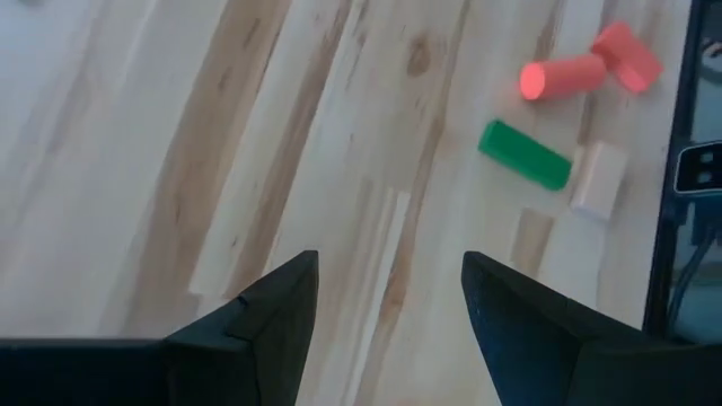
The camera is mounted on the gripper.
How wide is the green block at (508, 144), so I know how far to open the claw, in centimetres? Just the number.
2.7
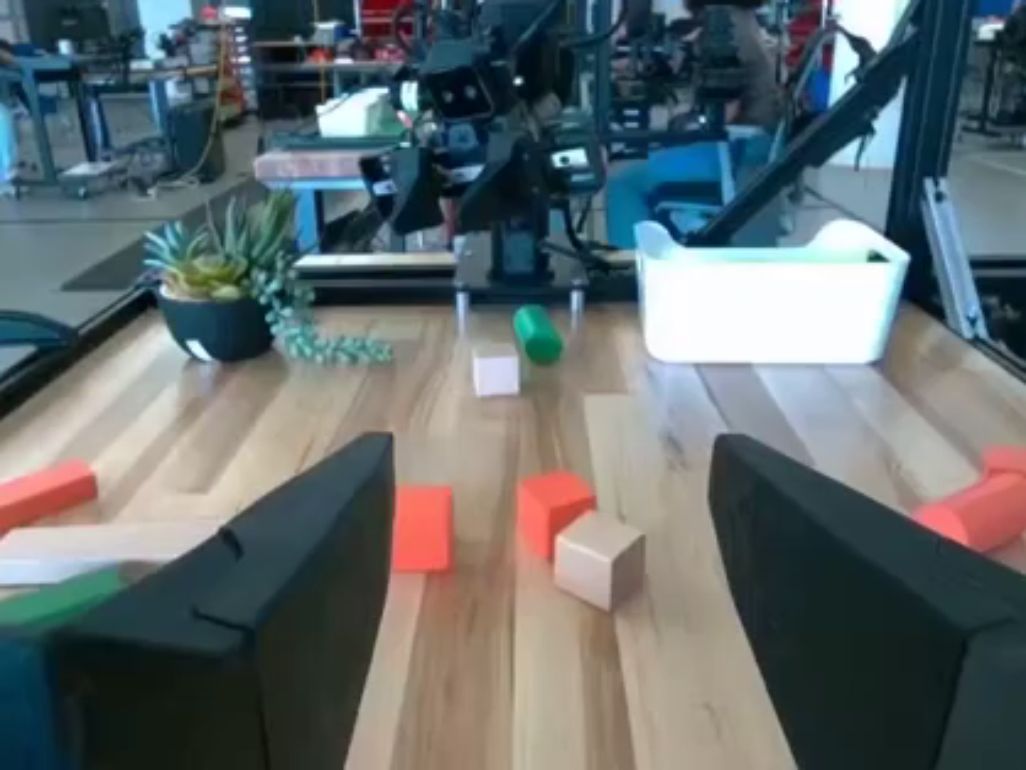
How wide is the tan cube at (597, 540), so I know how far to open the claw, in centimetres? Just the number.
4.2
